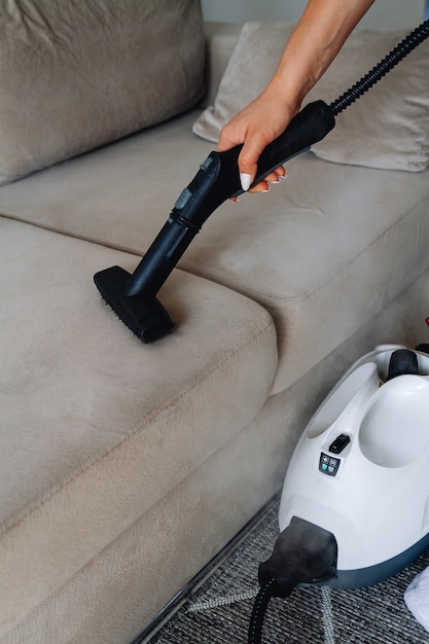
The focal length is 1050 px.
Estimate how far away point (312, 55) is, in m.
1.34
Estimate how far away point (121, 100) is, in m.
1.87
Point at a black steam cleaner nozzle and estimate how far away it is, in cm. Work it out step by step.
Pixel: (192, 218)
Endpoints: (114, 311), (316, 101)
Size in pixels = sqrt((316 - 114)^2 + (311 - 101)^2) = 291 px
True size ≈ 36.0 cm
Distance from the camera = focal length * true size / size in pixels = 1050 * 36.0 / 291 = 129.9 cm
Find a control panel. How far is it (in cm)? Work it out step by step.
Pixel: (330, 460)
Endpoints: (323, 473), (345, 434)
Size in pixels = sqrt((345 - 323)^2 + (473 - 434)^2) = 45 px
True size ≈ 5.5 cm
Distance from the camera = focal length * true size / size in pixels = 1050 * 5.5 / 45 = 128.3 cm
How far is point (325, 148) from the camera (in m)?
1.72
